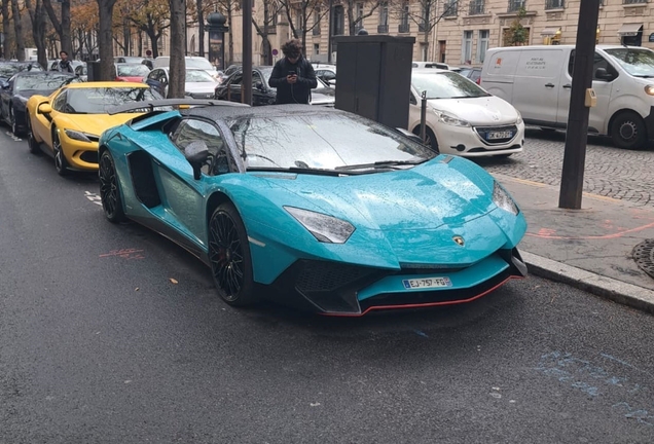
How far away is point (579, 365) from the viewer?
4.07 meters

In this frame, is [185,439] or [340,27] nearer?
[185,439]

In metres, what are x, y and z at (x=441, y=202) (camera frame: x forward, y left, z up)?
(4.77, -0.74, 0.12)

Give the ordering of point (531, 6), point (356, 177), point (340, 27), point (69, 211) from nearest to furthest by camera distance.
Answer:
point (356, 177)
point (69, 211)
point (531, 6)
point (340, 27)

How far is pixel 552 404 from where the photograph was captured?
3.60 metres

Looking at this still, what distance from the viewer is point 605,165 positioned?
440 inches

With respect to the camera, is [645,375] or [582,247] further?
[582,247]

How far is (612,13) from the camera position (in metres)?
39.2

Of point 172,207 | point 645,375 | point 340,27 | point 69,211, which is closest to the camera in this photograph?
point 645,375

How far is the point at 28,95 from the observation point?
15852 mm

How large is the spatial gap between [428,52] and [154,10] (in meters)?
18.9

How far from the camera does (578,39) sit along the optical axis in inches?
294

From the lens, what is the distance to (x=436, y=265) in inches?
169

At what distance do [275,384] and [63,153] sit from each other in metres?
7.55

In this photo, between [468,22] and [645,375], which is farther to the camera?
[468,22]

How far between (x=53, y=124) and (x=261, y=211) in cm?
729

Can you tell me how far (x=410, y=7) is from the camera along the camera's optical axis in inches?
2015

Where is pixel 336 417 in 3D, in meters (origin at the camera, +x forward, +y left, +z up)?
(3.45, -0.05, -0.92)

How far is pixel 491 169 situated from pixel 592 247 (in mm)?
5089

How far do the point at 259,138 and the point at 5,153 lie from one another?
31.5ft

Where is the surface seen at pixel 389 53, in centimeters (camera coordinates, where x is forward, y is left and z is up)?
(988, -83, 225)

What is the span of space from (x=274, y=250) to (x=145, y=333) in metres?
0.97

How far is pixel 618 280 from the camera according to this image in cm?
534
